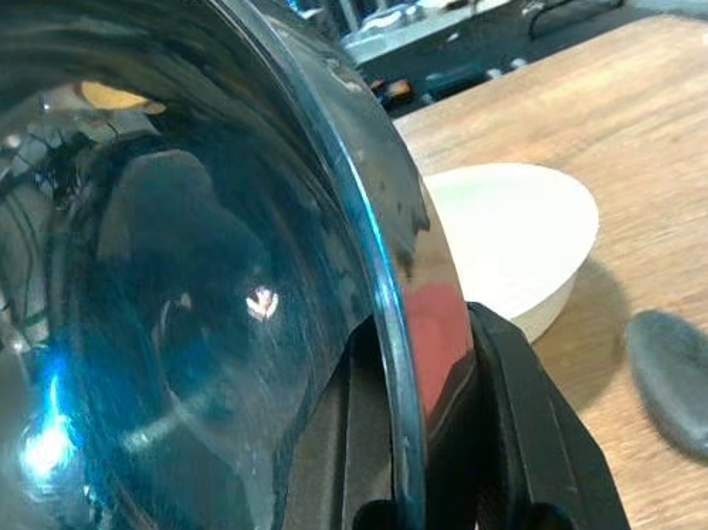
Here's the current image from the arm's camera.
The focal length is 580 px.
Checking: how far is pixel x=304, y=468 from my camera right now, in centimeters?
6.5
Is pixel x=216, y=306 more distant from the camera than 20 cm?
No.
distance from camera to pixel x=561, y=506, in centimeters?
6.2
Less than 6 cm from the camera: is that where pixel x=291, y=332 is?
No.
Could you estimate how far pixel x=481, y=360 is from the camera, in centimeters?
7.9
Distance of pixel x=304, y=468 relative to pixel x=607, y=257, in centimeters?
29.6
